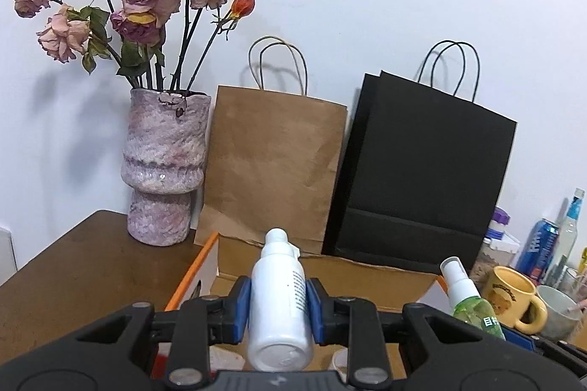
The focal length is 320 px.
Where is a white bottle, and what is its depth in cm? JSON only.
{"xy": [280, 331], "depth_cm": 11.0}
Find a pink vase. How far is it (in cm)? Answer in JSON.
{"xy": [164, 152], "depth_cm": 41.9}
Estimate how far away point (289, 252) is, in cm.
15.9
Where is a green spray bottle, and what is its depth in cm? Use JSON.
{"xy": [470, 309], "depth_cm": 17.8}
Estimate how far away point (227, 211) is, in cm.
51.4
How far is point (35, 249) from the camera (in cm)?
63.8
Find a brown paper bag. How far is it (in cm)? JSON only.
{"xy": [275, 144], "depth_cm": 47.6}
